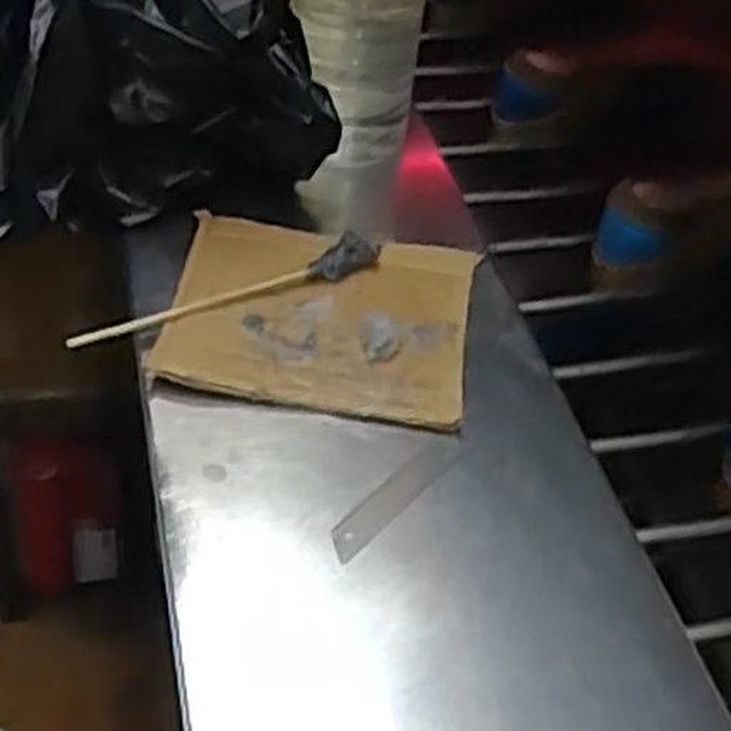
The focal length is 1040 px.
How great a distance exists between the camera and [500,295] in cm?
66.9

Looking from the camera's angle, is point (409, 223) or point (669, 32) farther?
point (669, 32)

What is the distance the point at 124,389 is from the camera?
102.8 cm

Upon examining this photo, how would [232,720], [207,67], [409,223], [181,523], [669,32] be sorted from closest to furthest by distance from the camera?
1. [232,720]
2. [181,523]
3. [207,67]
4. [409,223]
5. [669,32]

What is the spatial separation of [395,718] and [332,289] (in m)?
0.27

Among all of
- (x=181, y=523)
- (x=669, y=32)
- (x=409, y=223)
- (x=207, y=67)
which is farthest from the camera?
(x=669, y=32)

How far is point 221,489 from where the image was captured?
53.0 cm

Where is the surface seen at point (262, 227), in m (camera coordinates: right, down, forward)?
(-0.067, -0.091, 0.677)

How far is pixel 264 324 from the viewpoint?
1.995ft

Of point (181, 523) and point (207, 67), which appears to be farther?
point (207, 67)

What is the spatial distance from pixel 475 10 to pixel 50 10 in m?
0.53

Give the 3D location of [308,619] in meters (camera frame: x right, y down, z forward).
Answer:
(-0.027, 0.117, 0.484)

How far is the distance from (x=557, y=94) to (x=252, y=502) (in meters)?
0.50

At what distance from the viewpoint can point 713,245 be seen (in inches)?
29.53

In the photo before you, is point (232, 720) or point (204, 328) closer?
point (232, 720)

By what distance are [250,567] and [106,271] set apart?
0.49 meters

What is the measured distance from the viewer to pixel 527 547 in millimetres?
522

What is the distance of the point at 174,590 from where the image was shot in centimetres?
49.1

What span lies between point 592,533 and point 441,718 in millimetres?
136

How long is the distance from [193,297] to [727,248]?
39.1 centimetres

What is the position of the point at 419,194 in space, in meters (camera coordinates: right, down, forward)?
(0.044, -0.139, 0.839)

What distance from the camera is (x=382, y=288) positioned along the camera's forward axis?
25.14 inches

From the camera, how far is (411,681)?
1.525ft
